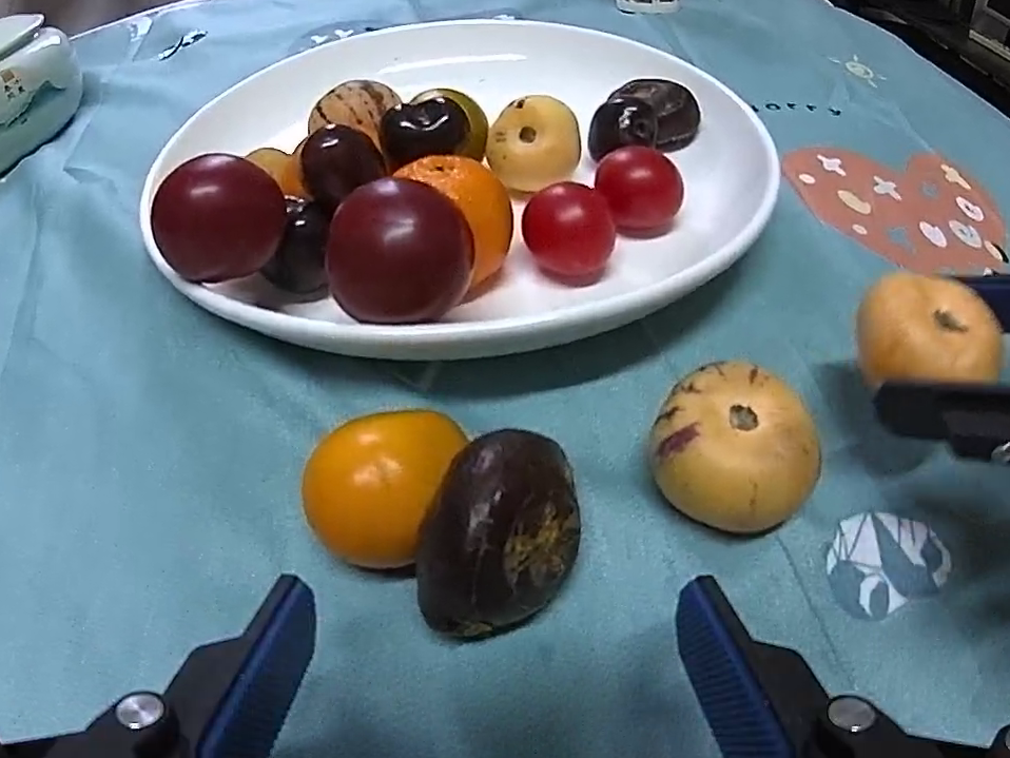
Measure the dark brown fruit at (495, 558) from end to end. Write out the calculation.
Physical size ~ 4.6 cm
Edge pixels: (483, 638), (517, 429)
Size in pixels = sqrt((517 - 483)**2 + (638 - 429)**2) = 212 px
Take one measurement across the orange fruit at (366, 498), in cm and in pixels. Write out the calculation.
Physical size ~ 3.7 cm
Edge pixels: (339, 560), (406, 410)
Size in pixels = sqrt((406 - 339)**2 + (560 - 410)**2) = 164 px
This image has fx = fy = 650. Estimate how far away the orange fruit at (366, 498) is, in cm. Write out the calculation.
Distance = focal length * physical size / size in pixels = 650 * 3.7 / 164 = 14.7 cm
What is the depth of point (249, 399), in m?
0.19
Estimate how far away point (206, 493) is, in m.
0.17
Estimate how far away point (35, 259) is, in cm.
23.6
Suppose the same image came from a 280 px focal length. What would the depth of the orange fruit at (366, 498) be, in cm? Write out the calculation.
Distance = focal length * physical size / size in pixels = 280 * 3.7 / 164 = 6.3 cm
